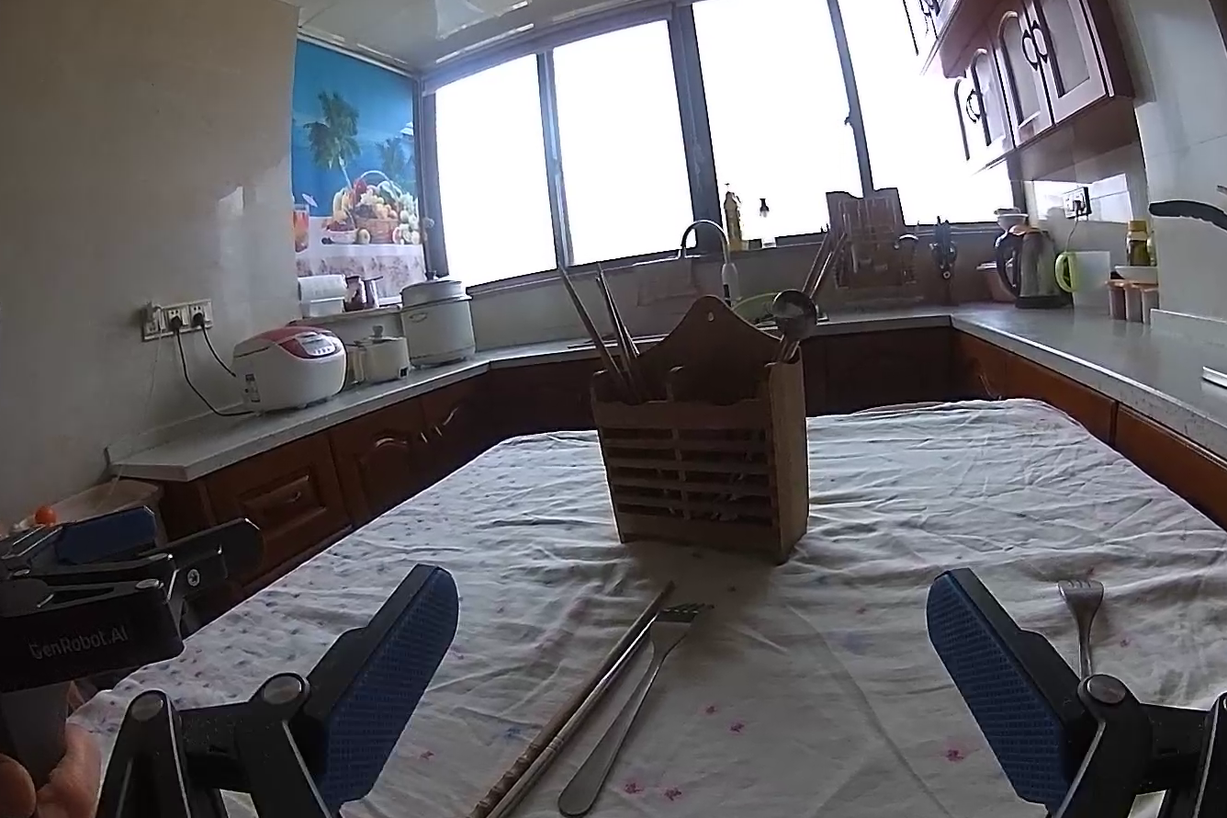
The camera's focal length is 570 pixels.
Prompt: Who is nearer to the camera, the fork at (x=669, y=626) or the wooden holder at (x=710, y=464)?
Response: fork

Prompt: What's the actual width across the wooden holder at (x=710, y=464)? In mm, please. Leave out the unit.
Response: 156

